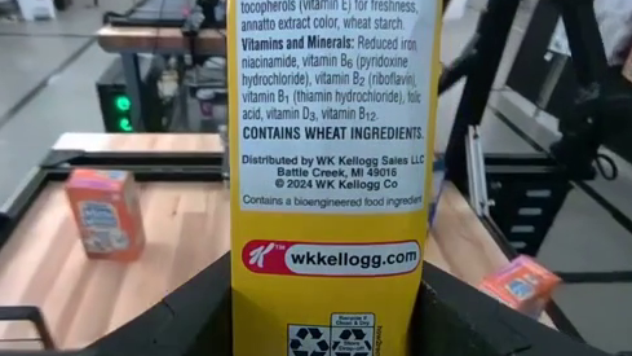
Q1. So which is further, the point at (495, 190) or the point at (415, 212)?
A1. the point at (495, 190)

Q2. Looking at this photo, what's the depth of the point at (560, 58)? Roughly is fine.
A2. ~334 cm

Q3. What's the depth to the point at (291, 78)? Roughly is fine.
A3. ~7 cm

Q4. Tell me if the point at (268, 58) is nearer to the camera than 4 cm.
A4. no

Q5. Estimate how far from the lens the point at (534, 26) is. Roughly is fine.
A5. ~348 cm

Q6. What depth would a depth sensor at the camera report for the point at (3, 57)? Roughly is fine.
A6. ~373 cm

